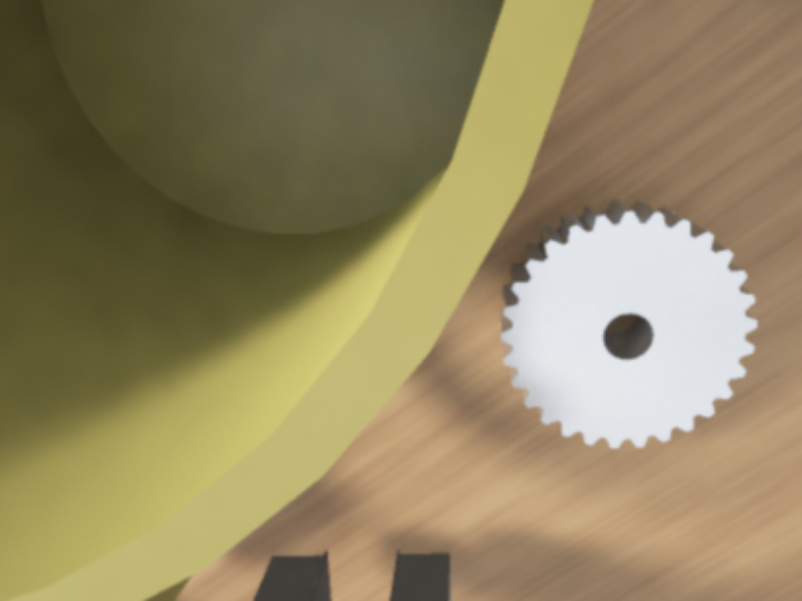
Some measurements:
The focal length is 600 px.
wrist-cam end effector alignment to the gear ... right by 5.7 centimeters / up by 5.2 centimeters
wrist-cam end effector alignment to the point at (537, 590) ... right by 4.0 centimeters / down by 1.8 centimeters
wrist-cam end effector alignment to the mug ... left by 2.7 centimeters / up by 8.4 centimeters
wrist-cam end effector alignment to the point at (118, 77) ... left by 4.2 centimeters / up by 10.5 centimeters
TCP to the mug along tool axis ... 1.0 centimeters
